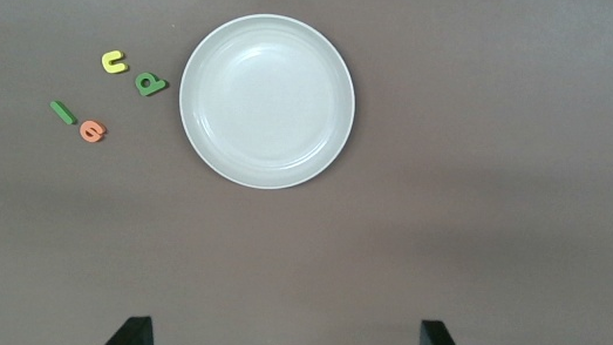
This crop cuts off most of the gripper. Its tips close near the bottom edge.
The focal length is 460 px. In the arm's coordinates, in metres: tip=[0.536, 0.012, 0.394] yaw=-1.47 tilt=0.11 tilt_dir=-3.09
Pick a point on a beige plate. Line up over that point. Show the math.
Beige plate: pixel (268, 101)
Going straight down, the gripper lands at: (309, 142)
Gap right in the picture ≈ -0.047 m
Gap up in the picture ≈ 0.049 m
Picture right, in the arm's axes = (cos(yaw), sin(yaw)) = (cos(-1.47), sin(-1.47)) = (0.101, -0.995)
Picture up, in the arm's axes = (-sin(yaw), cos(yaw)) = (0.995, 0.101)
Move = gap right · picture right + gap up · picture up = -0.047 · (0.101, -0.995) + 0.049 · (0.995, 0.101) = (0.044, 0.052) m
New position = tip + move = (0.536, 0.012) + (0.044, 0.052) = (0.580, 0.064) m
Distance to move = √(0.044² + 0.052²) = 0.068 m
Lined up before moving (within 0.02 m)? 0.068 ≥ 0.02, so no
